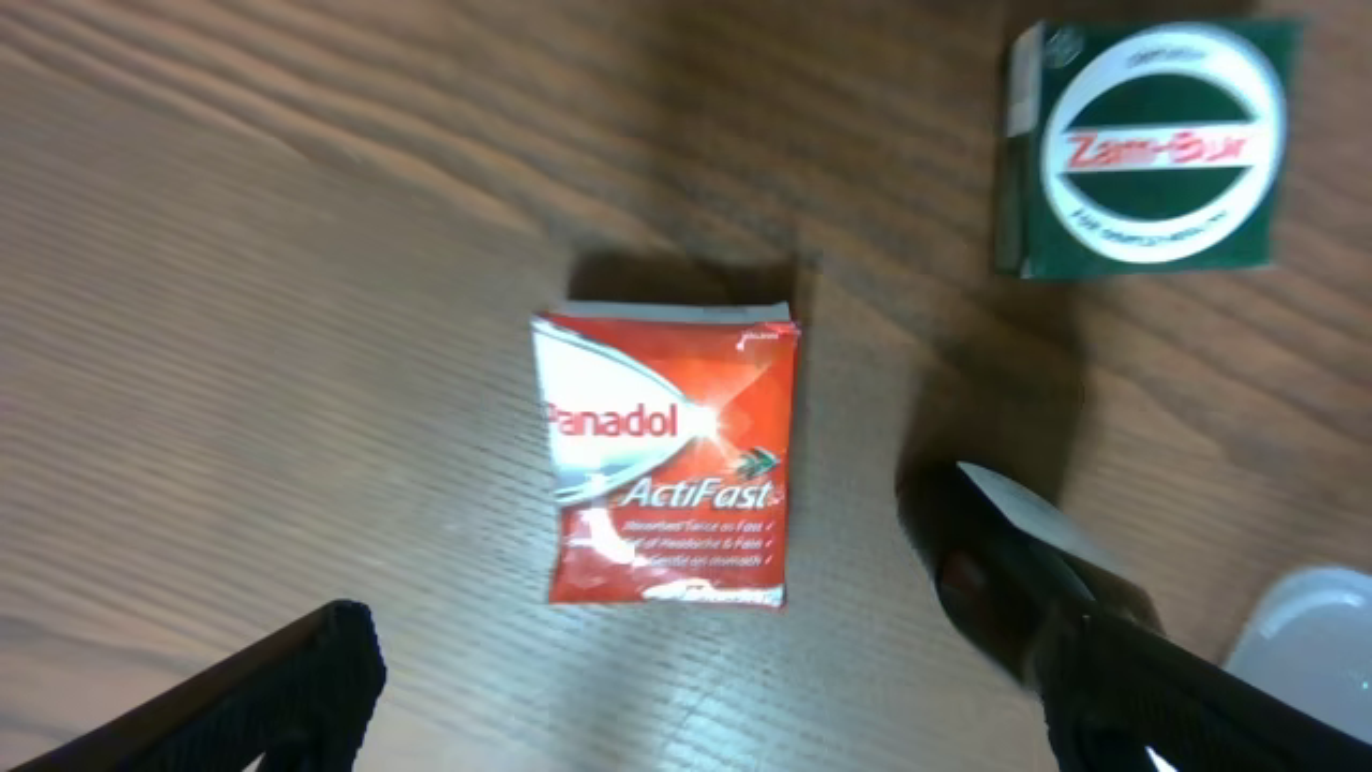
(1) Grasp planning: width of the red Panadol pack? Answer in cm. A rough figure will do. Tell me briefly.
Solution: Probably around 6 centimetres.
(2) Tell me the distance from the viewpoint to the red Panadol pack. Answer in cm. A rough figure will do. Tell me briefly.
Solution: Approximately 19 centimetres.
